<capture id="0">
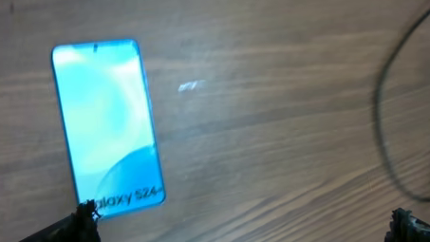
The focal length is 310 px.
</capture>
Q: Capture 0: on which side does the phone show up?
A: left
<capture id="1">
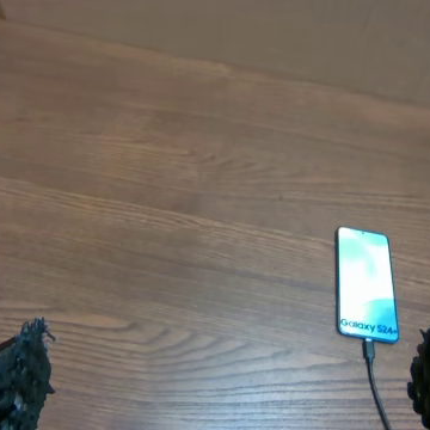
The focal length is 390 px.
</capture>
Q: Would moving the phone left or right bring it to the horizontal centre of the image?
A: left
